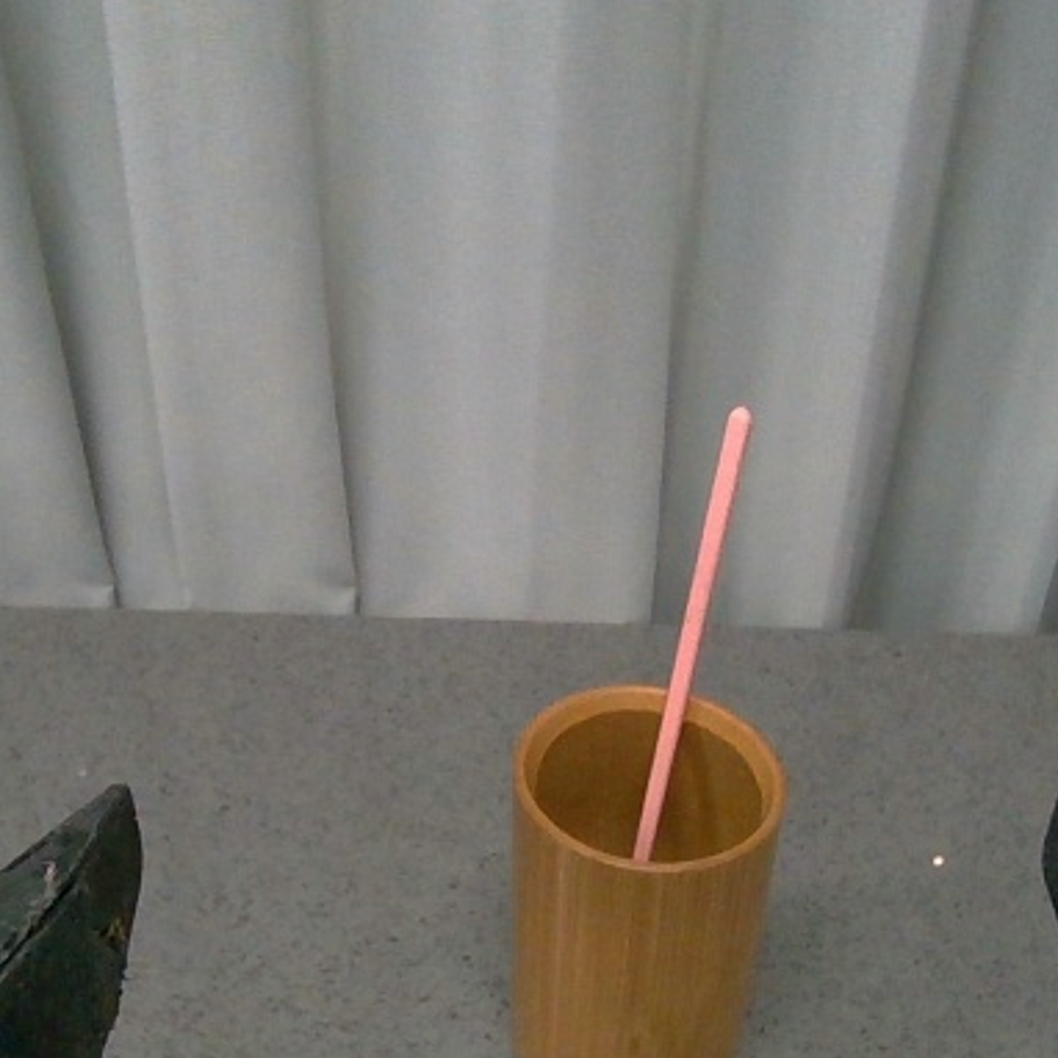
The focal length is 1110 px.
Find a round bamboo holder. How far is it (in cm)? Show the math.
Location: (646, 931)
Edges: (517, 911), (761, 914)
Apparent size = √((761 − 517)² + (914 − 911)²) = 244 px
Real size ≈ 7.3 cm
Distance = focal length × real size ÷ apparent size = 1110 × 7.3 ÷ 244 = 33.2 cm
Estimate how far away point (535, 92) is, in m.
0.49
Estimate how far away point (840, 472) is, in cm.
58.7
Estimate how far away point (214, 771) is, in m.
0.52
